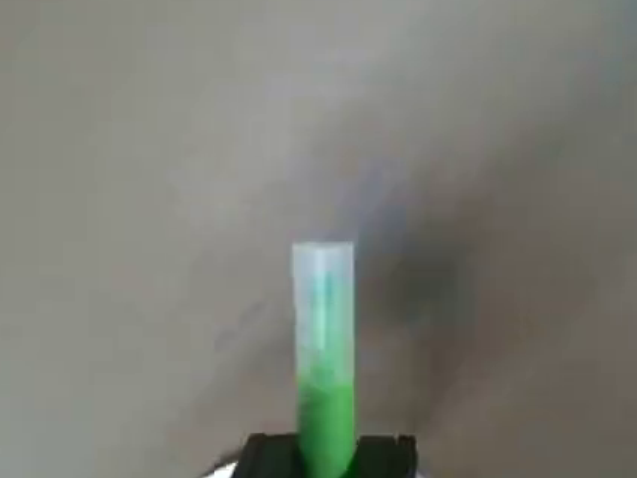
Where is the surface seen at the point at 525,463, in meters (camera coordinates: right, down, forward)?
(0.113, 0.123, 0.300)

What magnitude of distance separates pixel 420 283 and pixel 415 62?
108 mm

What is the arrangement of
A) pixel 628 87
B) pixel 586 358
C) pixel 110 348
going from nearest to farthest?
pixel 628 87
pixel 586 358
pixel 110 348

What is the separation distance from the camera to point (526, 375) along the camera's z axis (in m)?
0.293

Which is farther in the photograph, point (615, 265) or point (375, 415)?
point (375, 415)

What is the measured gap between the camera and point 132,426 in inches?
12.68

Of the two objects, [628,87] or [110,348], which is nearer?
[628,87]

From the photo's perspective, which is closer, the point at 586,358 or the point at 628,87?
the point at 628,87

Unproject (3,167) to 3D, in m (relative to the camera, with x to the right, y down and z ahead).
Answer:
(-0.158, -0.036, 0.307)

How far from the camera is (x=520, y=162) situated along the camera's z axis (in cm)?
27.9

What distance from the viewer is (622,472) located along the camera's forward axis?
0.295 m

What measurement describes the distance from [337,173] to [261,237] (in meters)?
0.051

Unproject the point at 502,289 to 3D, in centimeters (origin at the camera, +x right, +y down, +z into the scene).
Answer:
(9.4, 2.6, 28.8)

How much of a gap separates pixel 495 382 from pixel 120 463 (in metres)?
0.214

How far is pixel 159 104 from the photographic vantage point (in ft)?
0.964

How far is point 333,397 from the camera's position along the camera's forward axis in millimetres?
129

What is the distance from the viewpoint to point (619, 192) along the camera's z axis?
27.5 centimetres

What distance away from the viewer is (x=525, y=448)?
0.299 m

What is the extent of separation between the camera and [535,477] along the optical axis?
0.300m

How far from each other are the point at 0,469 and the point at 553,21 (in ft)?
1.243

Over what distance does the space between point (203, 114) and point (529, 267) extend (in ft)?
0.586

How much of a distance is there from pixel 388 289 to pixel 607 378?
12.5 cm

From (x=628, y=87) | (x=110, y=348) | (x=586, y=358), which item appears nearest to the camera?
(x=628, y=87)
